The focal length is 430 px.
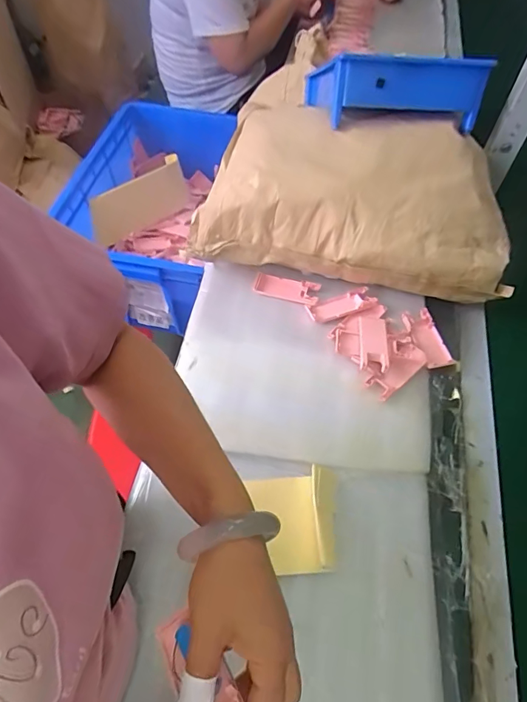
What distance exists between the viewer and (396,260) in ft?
2.007

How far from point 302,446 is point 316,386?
92 millimetres

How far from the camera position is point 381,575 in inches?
18.75

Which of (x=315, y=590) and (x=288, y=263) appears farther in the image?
(x=288, y=263)

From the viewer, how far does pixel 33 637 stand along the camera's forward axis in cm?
20.4

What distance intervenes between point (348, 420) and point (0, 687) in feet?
1.490

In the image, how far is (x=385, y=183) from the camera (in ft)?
1.976

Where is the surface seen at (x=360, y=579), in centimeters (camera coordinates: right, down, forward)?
(11.0, 25.9, 47.8)

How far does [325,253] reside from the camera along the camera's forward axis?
0.633 m

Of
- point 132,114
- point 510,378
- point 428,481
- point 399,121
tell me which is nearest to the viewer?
point 428,481

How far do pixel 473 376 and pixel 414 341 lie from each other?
0.105 metres

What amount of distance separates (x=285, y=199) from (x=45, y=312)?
0.432 meters

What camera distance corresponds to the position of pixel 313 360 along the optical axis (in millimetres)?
627

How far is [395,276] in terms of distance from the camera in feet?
2.083

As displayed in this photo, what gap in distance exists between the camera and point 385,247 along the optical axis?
0.610 m

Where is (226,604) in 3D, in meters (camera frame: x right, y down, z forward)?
(-0.022, 0.150, 0.245)

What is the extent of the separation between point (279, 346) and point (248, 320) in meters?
0.068

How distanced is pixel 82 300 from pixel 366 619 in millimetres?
435

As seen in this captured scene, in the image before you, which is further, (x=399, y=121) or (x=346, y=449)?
(x=399, y=121)

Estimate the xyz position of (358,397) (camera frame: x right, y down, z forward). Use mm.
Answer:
(130, 64, 591)

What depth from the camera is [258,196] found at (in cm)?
61.3

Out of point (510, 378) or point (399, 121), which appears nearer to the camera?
point (399, 121)

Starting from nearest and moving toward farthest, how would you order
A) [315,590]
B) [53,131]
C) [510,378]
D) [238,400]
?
1. [315,590]
2. [238,400]
3. [510,378]
4. [53,131]
